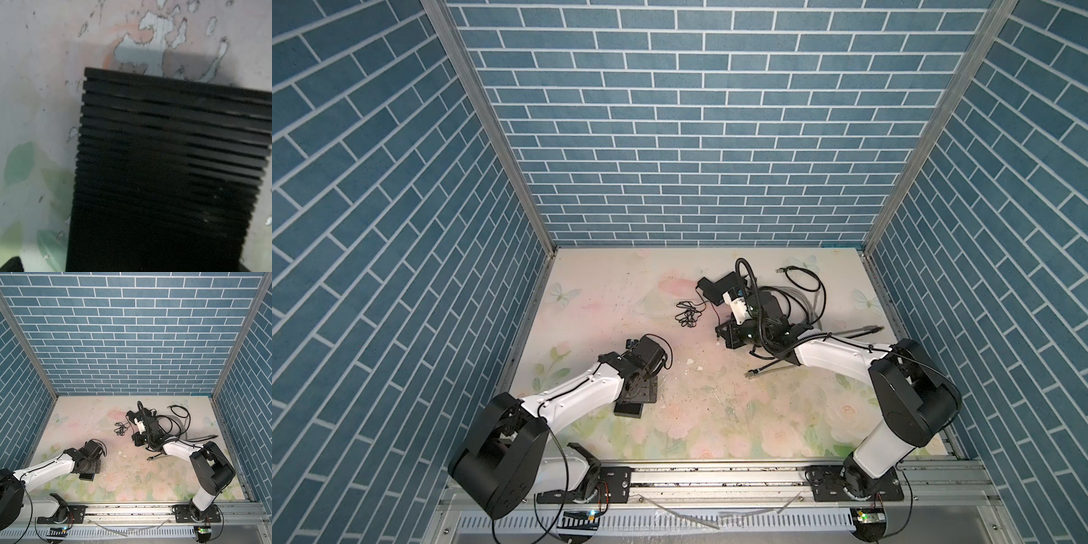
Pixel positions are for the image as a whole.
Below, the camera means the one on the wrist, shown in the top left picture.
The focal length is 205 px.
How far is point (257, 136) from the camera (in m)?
0.065
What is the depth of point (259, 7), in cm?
8.4
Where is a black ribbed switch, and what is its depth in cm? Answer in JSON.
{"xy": [167, 168], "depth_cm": 7.2}
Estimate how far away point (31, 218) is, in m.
0.117
